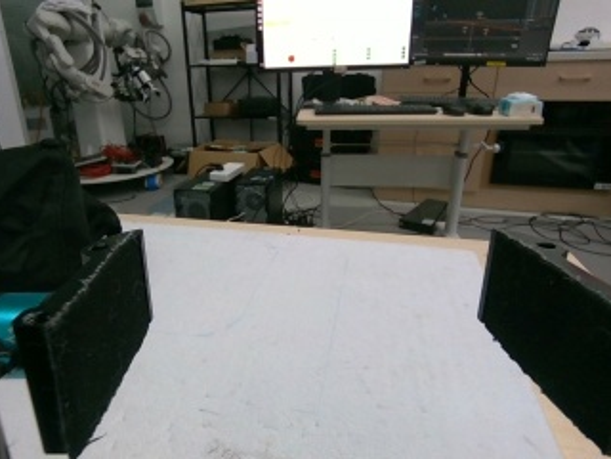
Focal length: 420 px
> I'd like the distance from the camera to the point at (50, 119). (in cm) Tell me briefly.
It's 280 centimeters away.
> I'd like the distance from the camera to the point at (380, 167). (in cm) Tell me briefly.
It's 193 centimeters away.
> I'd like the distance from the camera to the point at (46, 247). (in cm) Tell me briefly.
It's 30 centimeters away.
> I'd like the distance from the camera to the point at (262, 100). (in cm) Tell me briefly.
It's 318 centimeters away.
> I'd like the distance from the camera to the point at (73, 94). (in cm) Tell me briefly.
It's 276 centimeters away.
